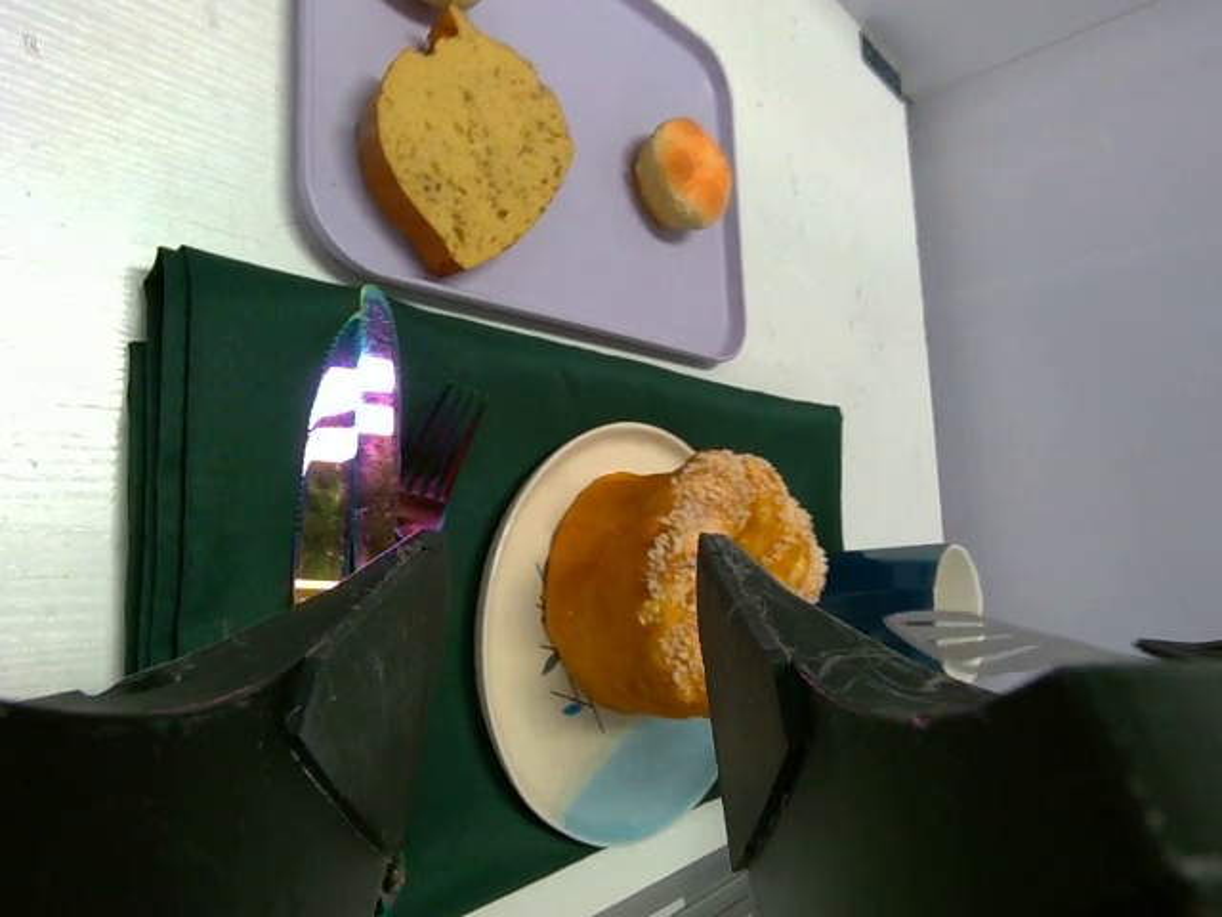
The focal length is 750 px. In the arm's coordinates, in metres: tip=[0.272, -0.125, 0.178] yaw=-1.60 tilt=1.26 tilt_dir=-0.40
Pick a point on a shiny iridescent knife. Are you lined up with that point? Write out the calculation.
Shiny iridescent knife: pixel (350, 463)
Going straight down, the gripper lands at: (242, 577)
Offset right in the picture: about 0.035 m
Offset up in the picture: about 0.044 m
Picture right, in the arm's axes = (cos(yaw), sin(yaw)) = (cos(-1.60), sin(-1.60)) = (-0.029, -1.000)
Picture up, in the arm's axes = (-sin(yaw), cos(yaw)) = (1.000, -0.029)
Move = offset right * picture right + offset up * picture up = 0.035 * (-0.029, -1.000) + 0.044 * (1.000, -0.029) = (0.043, -0.036) m
Goal = tip + move = (0.272, -0.125) + (0.043, -0.036) = (0.315, -0.161) m
Length of the move = sqrt(0.043^2 + (-0.036)^2) = 0.056 m
Lined up (within 0.02 m)? 0.056 >= 0.02, so no
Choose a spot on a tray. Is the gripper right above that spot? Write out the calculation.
Tray: pixel (625, 67)
Going straight down, the gripper lands at: (242, 577)
Offset right in the picture: about 0.193 m
Offset up in the picture: about 0.312 m
Picture right, in the arm's axes = (cos(yaw), sin(yaw)) = (cos(-1.60), sin(-1.60)) = (-0.029, -1.000)
Picture up, in the arm's axes = (-sin(yaw), cos(yaw)) = (1.000, -0.029)
Move = offset right * picture right + offset up * picture up = 0.193 * (-0.029, -1.000) + 0.312 * (1.000, -0.029) = (0.306, -0.202) m
Goal = tip + move = (0.272, -0.125) + (0.306, -0.202) = (0.578, -0.327) m
Length of the move = sqrt(0.306^2 + (-0.202)^2) = 0.367 m
Lined up (within 0.02 m)? 0.367 >= 0.02, so no
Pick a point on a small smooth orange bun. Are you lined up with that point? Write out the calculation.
Small smooth orange bun: pixel (684, 176)
Going straight down, the gripper lands at: (242, 577)
Offset right in the picture: about 0.211 m
Offset up in the picture: about 0.234 m
Picture right, in the arm's axes = (cos(yaw), sin(yaw)) = (cos(-1.60), sin(-1.60)) = (-0.029, -1.000)
Picture up, in the arm's axes = (-sin(yaw), cos(yaw)) = (1.000, -0.029)
Move = offset right * picture right + offset up * picture up = 0.211 * (-0.029, -1.000) + 0.234 * (1.000, -0.029) = (0.228, -0.218) m
Goal = tip + move = (0.272, -0.125) + (0.228, -0.218) = (0.500, -0.343) m
Length of the move = sqrt(0.228^2 + (-0.218)^2) = 0.315 m
Lined up (within 0.02 m)? 0.315 >= 0.02, so no
